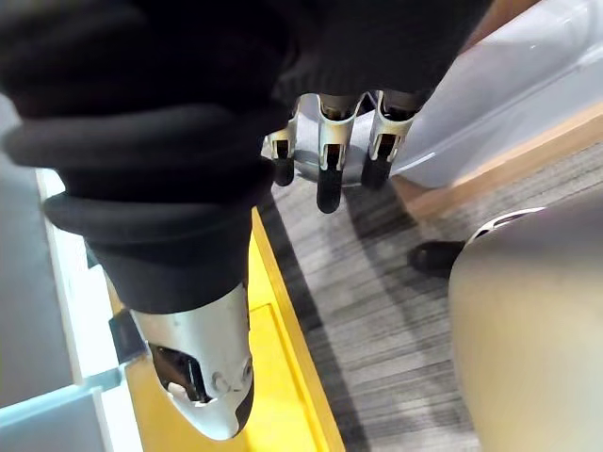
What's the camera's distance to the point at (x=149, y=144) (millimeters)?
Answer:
40
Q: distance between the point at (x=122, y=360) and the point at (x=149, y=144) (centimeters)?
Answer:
73.0
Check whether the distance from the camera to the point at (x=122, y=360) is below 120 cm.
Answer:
yes
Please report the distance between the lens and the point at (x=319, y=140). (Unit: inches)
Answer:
5.6
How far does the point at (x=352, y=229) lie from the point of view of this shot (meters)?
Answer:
0.658
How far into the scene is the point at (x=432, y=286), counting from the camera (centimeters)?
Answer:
57.5
